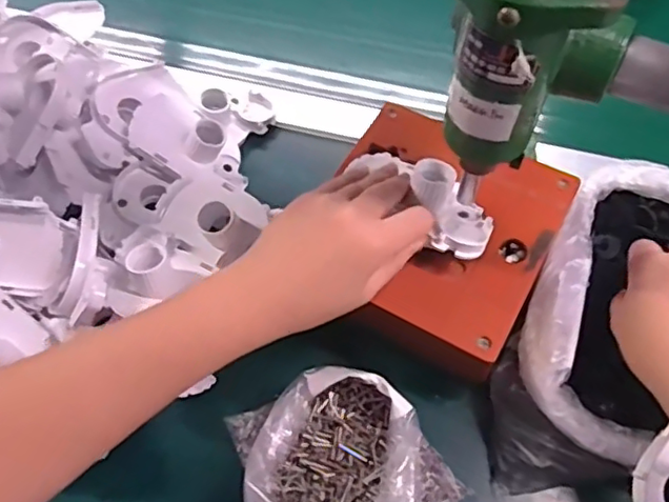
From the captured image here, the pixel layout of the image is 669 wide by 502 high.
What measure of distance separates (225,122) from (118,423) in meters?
0.277

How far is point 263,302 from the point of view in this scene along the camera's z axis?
339 millimetres

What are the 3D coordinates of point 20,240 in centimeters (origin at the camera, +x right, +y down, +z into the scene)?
(-21.4, -0.7, 43.1)

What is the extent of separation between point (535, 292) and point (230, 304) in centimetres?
20.3

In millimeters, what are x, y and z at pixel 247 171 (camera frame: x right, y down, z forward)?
(-75, -69, 545)

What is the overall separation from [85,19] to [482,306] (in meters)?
0.434

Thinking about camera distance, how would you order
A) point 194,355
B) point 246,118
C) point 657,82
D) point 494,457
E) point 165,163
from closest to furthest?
1. point 657,82
2. point 194,355
3. point 494,457
4. point 165,163
5. point 246,118

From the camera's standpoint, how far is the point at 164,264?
1.386ft

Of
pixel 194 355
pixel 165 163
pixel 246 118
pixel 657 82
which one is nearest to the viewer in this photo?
pixel 657 82

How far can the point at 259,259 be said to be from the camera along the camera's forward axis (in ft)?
1.124

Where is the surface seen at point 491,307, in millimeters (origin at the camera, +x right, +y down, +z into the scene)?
(96, 35, 390)

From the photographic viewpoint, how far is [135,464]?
1.326 feet

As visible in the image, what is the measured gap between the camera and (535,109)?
29.7 centimetres

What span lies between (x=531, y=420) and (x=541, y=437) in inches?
0.44

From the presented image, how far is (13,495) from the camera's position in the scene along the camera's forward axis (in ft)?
1.004

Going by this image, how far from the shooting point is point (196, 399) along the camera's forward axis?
0.427 metres

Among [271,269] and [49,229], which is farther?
[49,229]

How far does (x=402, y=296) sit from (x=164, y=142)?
8.85 inches

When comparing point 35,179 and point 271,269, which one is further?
point 35,179

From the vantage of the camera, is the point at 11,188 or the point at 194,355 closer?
the point at 194,355

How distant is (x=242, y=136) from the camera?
0.532m

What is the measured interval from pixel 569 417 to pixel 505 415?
0.041 metres

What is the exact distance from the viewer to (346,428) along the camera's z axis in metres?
0.386
